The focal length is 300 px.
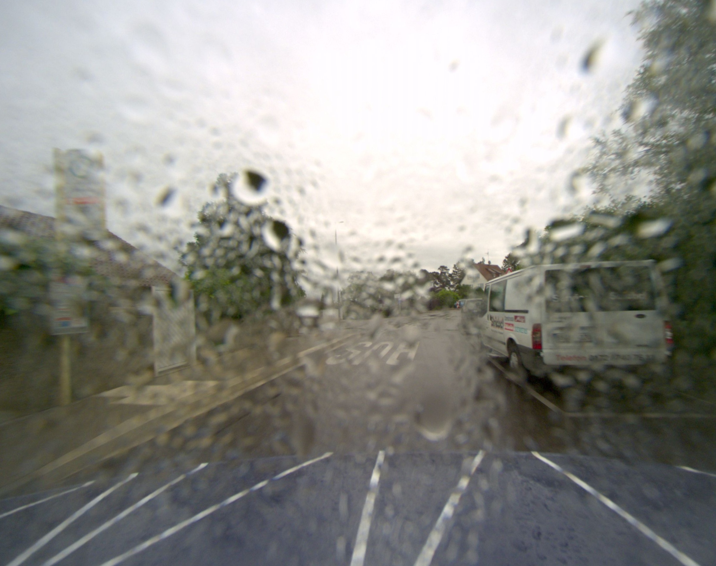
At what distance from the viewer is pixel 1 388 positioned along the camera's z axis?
157 inches

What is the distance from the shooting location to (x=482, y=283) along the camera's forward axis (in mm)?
73214

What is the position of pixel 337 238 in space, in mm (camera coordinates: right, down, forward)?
(-1463, -3381, 23373)

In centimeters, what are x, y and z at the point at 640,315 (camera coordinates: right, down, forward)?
(392, 44, 377)

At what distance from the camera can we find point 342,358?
340 inches

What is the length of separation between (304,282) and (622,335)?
490 inches

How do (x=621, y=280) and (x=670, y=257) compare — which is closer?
(x=621, y=280)

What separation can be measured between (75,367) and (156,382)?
71.1 inches

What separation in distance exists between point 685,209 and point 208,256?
11.5 metres

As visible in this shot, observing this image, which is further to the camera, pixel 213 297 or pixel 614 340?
pixel 213 297

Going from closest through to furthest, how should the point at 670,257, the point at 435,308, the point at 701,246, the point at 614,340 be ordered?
1. the point at 614,340
2. the point at 701,246
3. the point at 670,257
4. the point at 435,308

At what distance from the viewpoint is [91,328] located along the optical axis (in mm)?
5126

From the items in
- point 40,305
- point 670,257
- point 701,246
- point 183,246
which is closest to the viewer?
point 40,305

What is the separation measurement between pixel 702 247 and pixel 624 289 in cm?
165

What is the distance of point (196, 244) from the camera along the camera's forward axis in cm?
993

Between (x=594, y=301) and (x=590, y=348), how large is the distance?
67 centimetres

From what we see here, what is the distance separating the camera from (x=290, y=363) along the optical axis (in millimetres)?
7492

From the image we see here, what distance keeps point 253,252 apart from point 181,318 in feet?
10.1

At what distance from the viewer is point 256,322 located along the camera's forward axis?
1059cm

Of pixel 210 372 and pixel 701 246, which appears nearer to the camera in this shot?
pixel 701 246

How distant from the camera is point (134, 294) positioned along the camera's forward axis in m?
5.95

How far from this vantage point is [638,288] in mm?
4296

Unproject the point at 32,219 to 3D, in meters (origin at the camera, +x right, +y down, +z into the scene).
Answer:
(-14.82, -2.81, 15.22)
